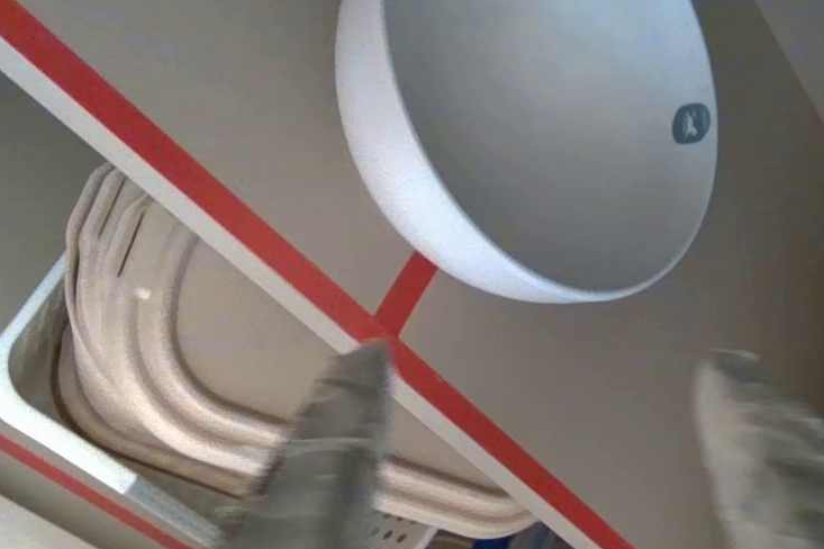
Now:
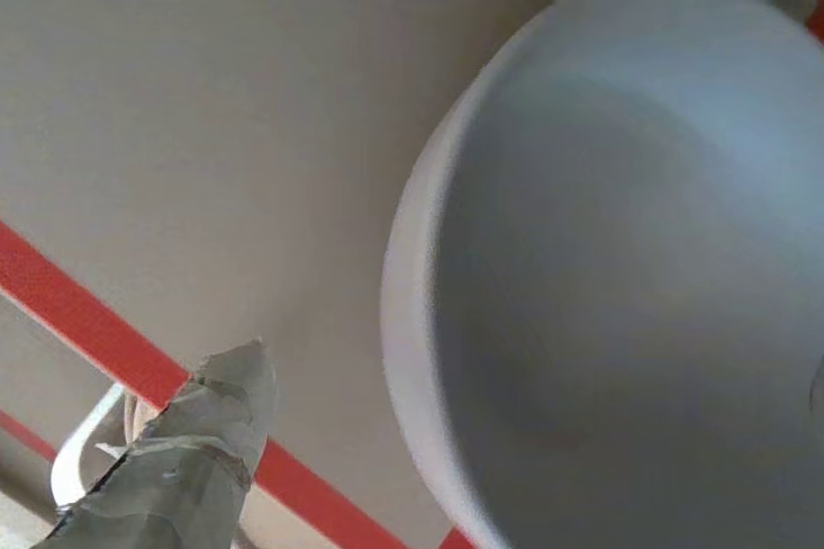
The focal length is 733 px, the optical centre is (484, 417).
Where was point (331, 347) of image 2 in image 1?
[287, 133]
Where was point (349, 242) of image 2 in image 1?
[295, 52]
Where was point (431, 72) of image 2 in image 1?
out of view
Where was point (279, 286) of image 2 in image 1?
[245, 81]
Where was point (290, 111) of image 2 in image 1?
out of view
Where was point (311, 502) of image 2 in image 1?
[281, 259]
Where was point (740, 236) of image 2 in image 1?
[586, 54]
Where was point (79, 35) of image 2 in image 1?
out of view
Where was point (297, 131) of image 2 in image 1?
out of view
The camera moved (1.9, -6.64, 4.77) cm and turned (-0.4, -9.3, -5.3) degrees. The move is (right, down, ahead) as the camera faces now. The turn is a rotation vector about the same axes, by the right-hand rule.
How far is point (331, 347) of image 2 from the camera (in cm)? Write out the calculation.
In image 1: (287, 133)
Lens distortion: small
Corrected for the turn = (287, 133) rotated by (0.4, 9.3, 5.3) degrees = (436, 124)
Parallax in y = 124 - 347 = -223 px
Pixels from centre = 124 - 417 = -293 px
Depth = (focal length · move down - pixels from centre · move ahead) / parallax = (733 · (-6.64) - (-293) · 4.77) / (-223) = (-4867.12 - (-1397.61)) / (-223) = -3469.51 / (-223) = 15.6 cm
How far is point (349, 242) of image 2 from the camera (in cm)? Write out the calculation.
In image 1: (295, 52)
Lens distortion: small
Corrected for the turn = (295, 52) rotated by (0.4, 9.3, 5.3) degrees = (451, 44)
Parallax in y = 44 - 242 = -198 px
Pixels from centre = 44 - 417 = -373 px
Depth = (focal length · move down - pixels from centre · move ahead) / parallax = (733 · (-6.64) - (-373) · 4.77) / (-198) = (-4867.12 - (-1779.21)) / (-198) = -3087.91 / (-198) = 15.6 cm
